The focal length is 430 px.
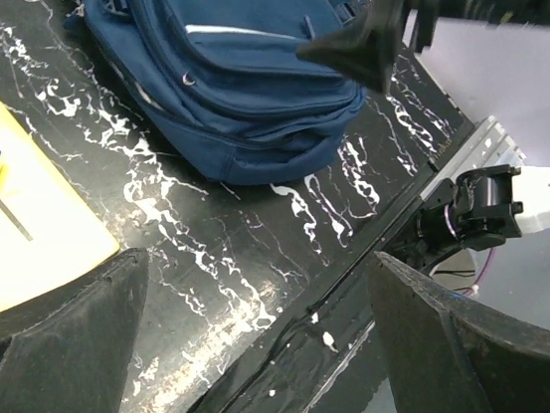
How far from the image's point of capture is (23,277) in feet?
1.215

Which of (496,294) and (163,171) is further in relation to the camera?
(496,294)

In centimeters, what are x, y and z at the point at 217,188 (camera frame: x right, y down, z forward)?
(-6.7, -2.1, 49.4)

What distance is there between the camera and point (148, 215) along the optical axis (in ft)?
1.476

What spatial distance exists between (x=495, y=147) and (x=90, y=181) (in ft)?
2.167

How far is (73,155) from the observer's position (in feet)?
1.424

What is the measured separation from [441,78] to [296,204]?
40.1 cm

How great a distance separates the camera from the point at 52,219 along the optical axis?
1.300ft

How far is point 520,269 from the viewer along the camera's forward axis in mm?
683

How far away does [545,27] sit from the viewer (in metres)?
0.265

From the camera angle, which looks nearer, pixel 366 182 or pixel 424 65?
pixel 366 182

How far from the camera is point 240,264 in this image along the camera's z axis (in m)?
0.480

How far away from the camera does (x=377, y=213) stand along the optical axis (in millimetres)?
591

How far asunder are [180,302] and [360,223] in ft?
0.853

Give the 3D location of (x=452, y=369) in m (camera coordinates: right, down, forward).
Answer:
(0.035, 0.032, 0.085)

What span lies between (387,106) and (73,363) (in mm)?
641

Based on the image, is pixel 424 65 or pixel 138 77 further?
pixel 424 65
